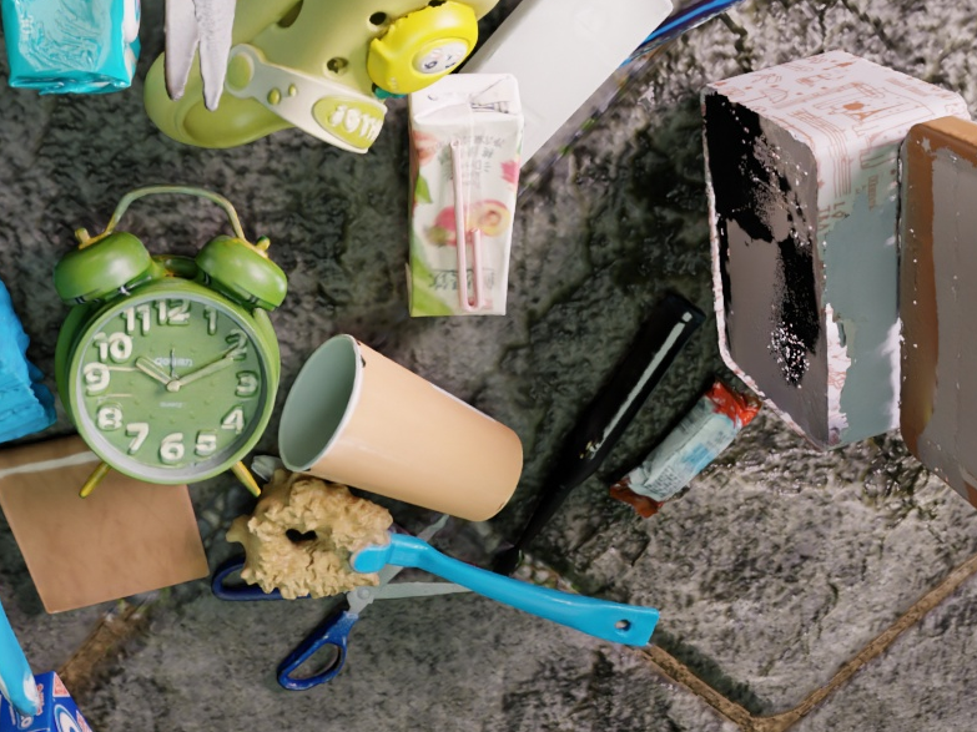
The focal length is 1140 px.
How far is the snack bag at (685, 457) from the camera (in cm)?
70.8
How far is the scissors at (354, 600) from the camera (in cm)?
71.2
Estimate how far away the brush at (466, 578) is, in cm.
65.9
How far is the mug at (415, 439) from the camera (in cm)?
63.9
